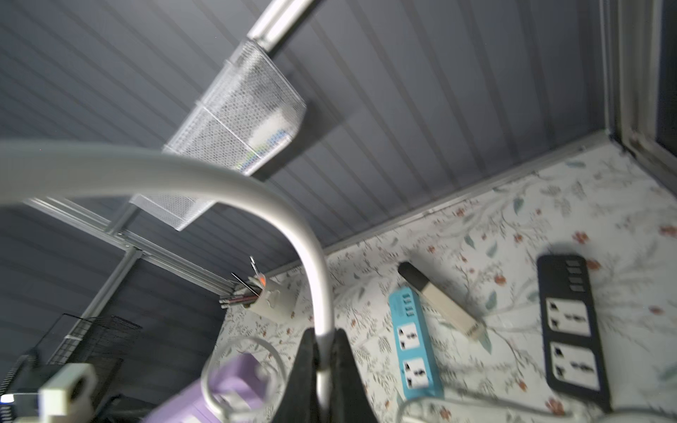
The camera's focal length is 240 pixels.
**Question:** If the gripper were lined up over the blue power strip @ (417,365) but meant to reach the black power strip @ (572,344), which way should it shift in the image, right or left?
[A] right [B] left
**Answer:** A

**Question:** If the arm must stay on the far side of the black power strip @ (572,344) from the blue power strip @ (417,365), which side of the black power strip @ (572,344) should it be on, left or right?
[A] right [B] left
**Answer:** A

